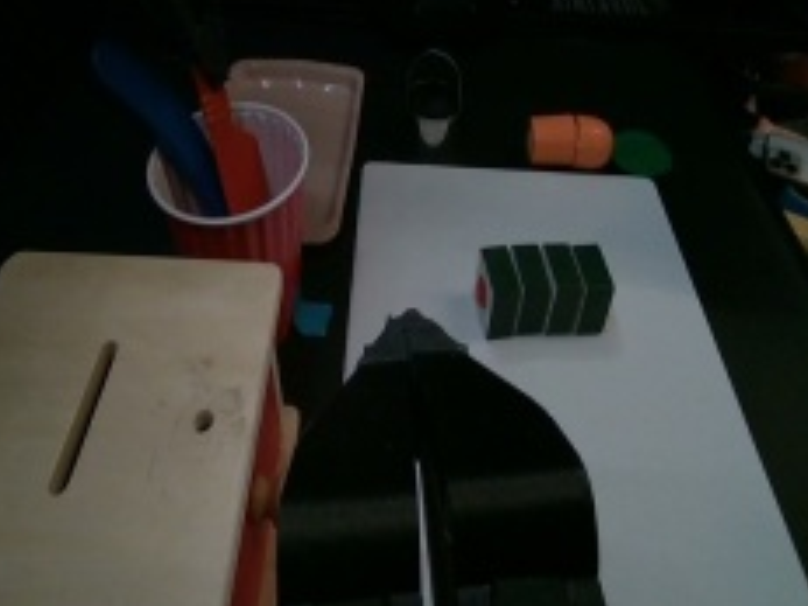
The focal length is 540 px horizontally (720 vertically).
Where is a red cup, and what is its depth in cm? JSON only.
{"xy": [271, 232], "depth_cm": 32.5}
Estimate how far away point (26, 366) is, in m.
0.243
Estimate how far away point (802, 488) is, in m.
0.349
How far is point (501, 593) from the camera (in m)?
0.072
